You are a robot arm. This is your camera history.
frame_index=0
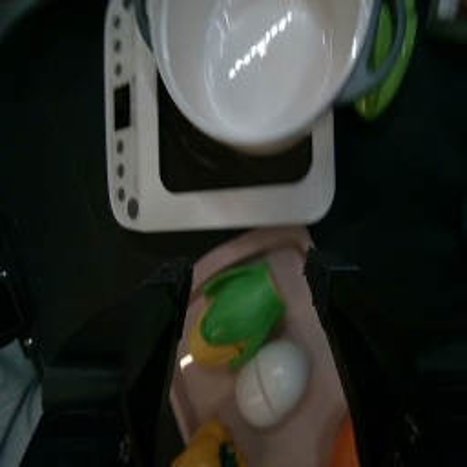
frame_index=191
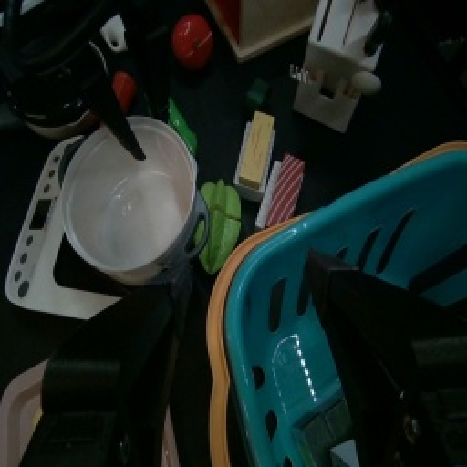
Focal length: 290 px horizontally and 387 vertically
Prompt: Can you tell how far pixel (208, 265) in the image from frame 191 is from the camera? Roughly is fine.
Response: Approximately 11 inches.

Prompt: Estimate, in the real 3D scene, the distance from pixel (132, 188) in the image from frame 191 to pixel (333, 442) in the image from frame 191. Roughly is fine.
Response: Approximately 10 inches.

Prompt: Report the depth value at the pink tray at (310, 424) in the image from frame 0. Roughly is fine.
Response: Approximately 8 inches.

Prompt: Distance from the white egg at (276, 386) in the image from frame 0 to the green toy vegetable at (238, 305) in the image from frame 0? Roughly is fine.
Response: Straight line: 2 inches.

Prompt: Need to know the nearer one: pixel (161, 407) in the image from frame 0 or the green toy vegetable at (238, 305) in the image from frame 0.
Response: Should be pixel (161, 407) in the image from frame 0.

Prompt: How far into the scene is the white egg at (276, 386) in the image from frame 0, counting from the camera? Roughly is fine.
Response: Maybe 7 inches.

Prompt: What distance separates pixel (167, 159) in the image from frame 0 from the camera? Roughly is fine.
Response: Looks like 9 inches.

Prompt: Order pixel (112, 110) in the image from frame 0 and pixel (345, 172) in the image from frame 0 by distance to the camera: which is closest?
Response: The closer one is pixel (345, 172) in the image from frame 0.

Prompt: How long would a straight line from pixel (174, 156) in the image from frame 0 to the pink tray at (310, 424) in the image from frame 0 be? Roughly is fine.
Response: 7 inches

